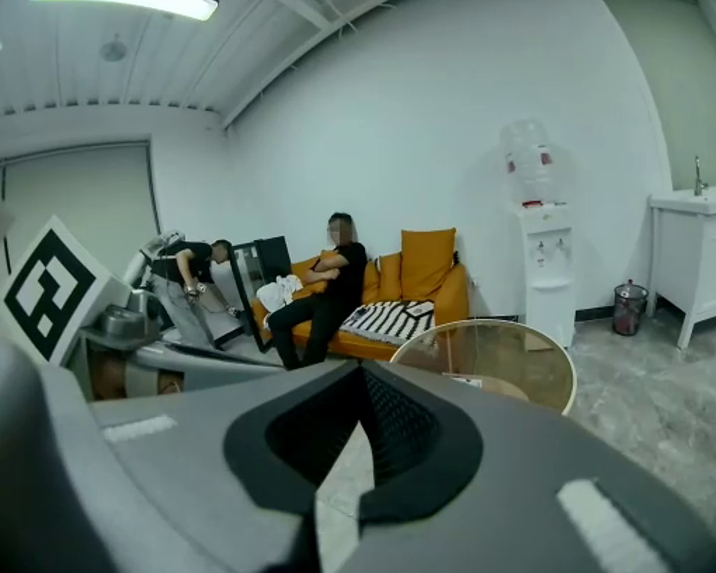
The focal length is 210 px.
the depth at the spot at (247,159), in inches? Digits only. 83.8
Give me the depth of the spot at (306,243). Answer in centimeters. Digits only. 204.4
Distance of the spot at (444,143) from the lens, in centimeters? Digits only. 111.9
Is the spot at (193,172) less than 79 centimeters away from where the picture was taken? No.
